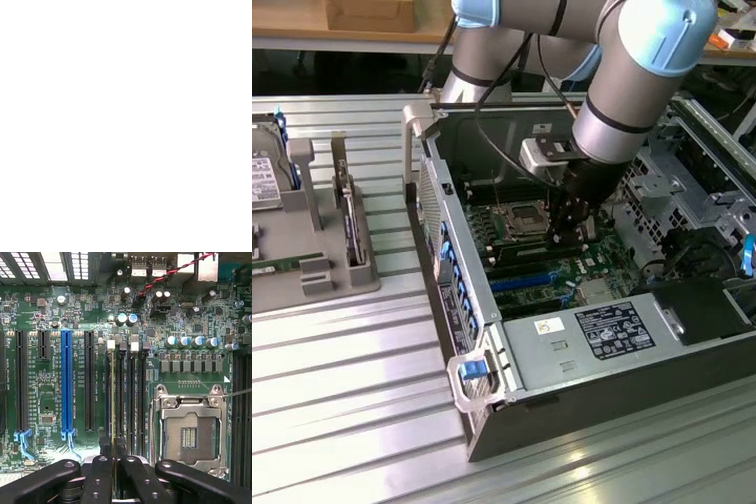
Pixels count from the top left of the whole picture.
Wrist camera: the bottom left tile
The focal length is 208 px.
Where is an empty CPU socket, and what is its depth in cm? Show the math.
Pixel: (190, 435)
Endpoints: (160, 428), (226, 428)
Span in the image = 226 − 160 = 66 px
Physical span ≈ 6.6 cm
Distance from the camera = focal length × physical span ÷ span in the image = 208 × 6.6 ÷ 66 = 20.8 cm
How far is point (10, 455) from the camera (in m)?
0.19
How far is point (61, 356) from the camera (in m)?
0.19
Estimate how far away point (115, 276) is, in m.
0.19
